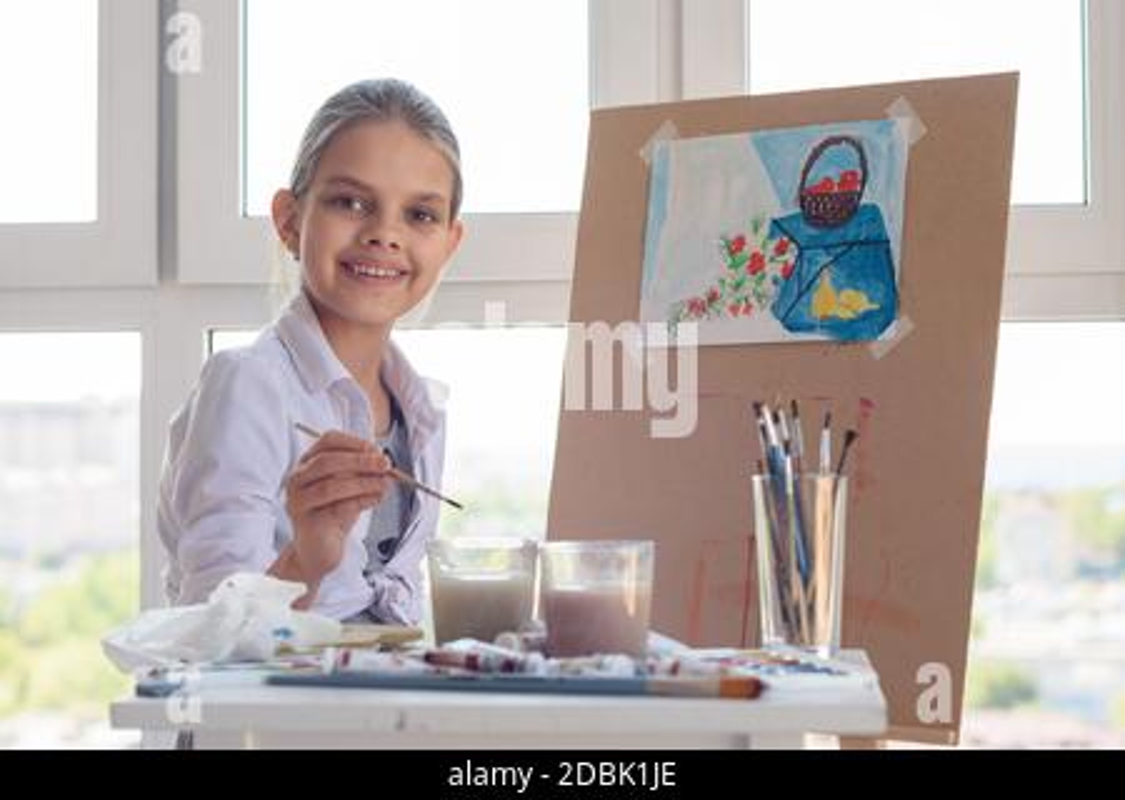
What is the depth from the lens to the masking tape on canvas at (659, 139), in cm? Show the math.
Opposite edges: (640, 158), (676, 125)
Actual span across the line of sight ≈ 5.4 cm
Span in pixels = √((676 - 640)² + (158 - 125)²) = 49 px
Focal length ≈ 1710 px
Distance = focal length × actual span / span in pixels = 1710 × 5.4 / 49 = 188.4 cm
